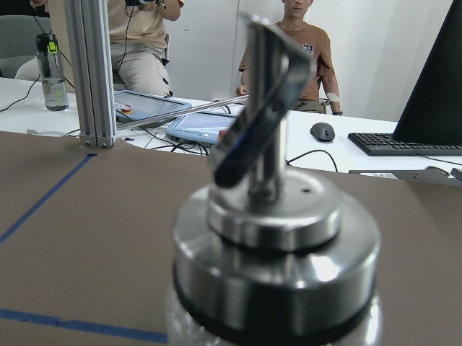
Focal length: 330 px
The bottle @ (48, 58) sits 102.7 cm from the camera.
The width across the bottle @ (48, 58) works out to 6.5 cm.
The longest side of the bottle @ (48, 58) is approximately 23.8 cm.
